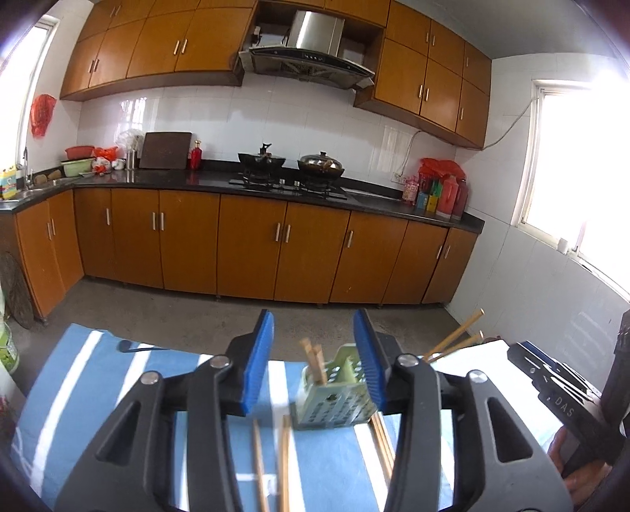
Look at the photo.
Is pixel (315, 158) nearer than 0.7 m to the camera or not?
Nope.
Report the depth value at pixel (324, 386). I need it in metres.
0.25
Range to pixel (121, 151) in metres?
1.34
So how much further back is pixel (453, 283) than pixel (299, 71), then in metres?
0.53
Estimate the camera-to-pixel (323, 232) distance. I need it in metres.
1.44
